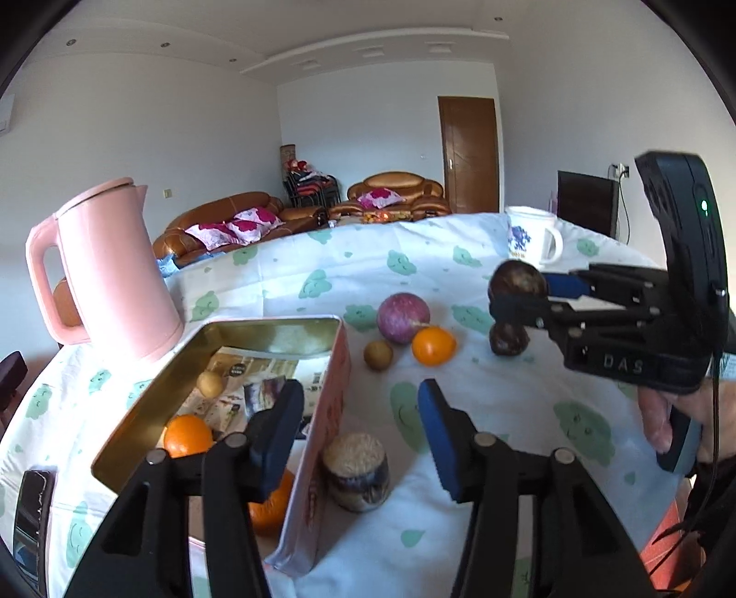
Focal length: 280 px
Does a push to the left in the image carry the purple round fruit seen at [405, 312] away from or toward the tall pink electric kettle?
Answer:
toward
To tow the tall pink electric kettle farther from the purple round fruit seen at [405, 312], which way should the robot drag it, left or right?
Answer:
left
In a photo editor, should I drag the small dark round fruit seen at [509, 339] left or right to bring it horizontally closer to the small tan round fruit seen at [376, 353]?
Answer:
left
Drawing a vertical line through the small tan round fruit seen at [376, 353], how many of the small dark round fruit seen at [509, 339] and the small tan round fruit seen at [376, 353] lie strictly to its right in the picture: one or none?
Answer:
one
